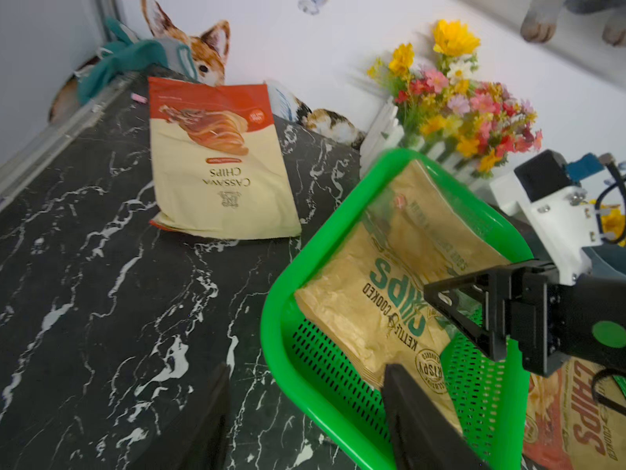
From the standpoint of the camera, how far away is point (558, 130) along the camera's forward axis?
0.457 m

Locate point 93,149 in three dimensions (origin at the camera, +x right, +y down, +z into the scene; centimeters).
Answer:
(-30.3, -11.1, 35.7)

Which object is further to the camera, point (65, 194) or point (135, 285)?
point (65, 194)

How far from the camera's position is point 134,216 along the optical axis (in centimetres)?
33.4

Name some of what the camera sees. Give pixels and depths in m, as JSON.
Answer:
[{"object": "cream-and-rust cassava bag", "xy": [221, 171], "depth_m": 0.388}]

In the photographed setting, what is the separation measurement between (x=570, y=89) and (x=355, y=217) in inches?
15.87

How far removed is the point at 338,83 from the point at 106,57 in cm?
38.2

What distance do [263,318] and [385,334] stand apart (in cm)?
13.2

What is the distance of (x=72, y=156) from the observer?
1.125 feet

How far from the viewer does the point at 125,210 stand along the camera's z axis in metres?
0.333

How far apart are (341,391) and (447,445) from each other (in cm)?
27.3

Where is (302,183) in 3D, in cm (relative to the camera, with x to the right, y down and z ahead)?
(-1.8, -8.2, 44.6)

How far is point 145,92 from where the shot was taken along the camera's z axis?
43.2 cm

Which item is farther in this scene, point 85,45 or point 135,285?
point 85,45

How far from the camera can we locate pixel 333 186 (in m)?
0.464

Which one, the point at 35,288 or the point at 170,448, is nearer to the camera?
the point at 170,448

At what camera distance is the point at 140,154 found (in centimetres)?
37.9

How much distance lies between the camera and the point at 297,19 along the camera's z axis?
402 mm
